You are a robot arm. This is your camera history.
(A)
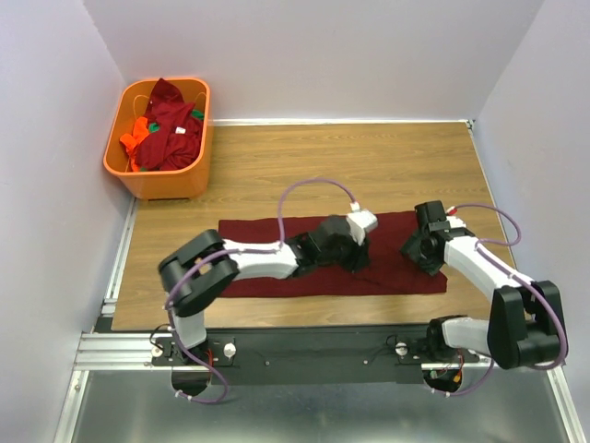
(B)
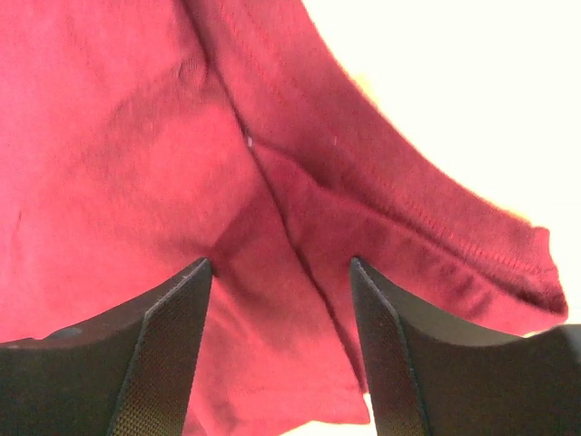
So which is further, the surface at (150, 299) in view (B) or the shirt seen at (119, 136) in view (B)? shirt seen at (119, 136) in view (B)
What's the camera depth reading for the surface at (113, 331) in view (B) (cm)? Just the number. 7.8
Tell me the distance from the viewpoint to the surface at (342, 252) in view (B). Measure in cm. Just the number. 14.9
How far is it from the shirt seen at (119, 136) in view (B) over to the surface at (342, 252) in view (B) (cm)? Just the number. 9.9
